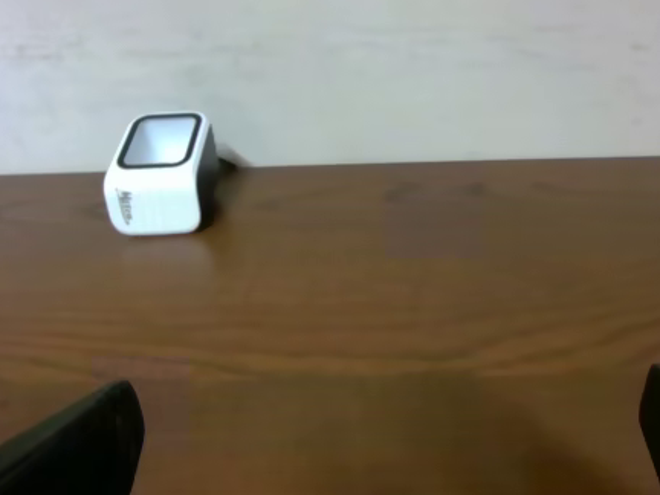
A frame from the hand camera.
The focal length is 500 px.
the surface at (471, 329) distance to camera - 34.4 centimetres
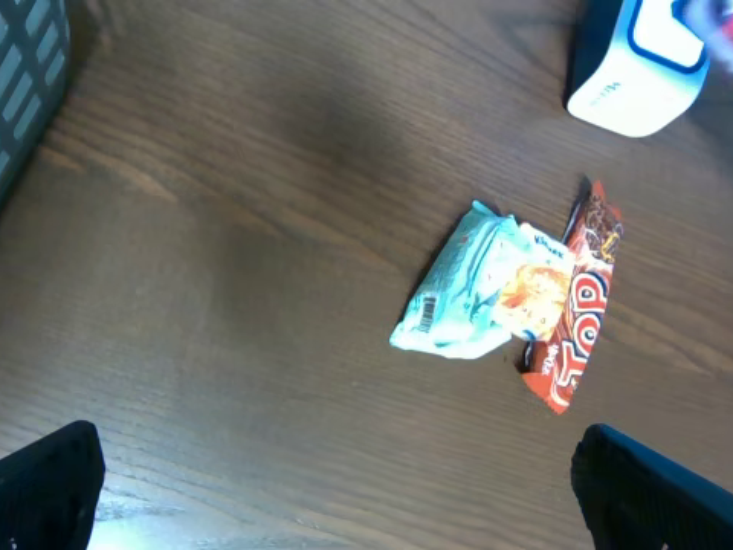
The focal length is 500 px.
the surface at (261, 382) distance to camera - 32.1 centimetres
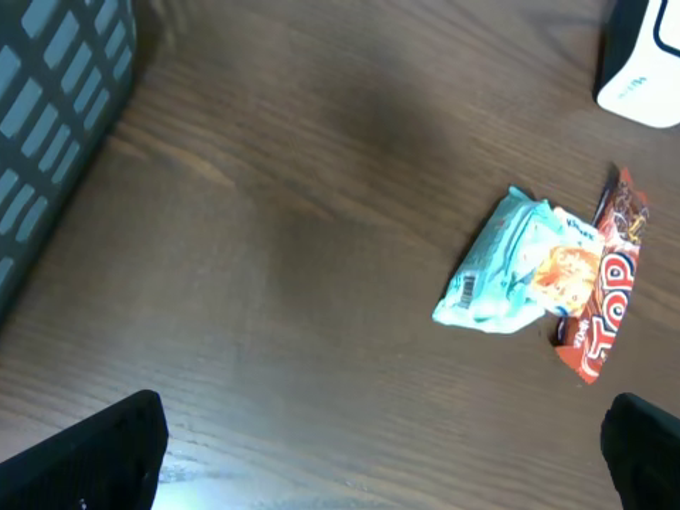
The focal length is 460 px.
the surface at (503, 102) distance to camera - 38.9 centimetres
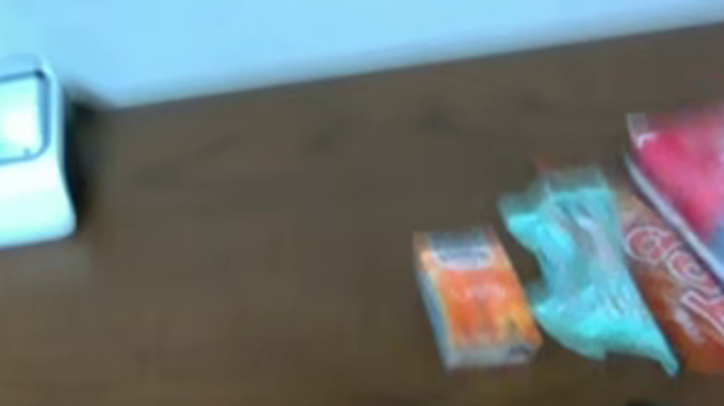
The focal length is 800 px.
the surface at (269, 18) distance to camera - 65.6 centimetres
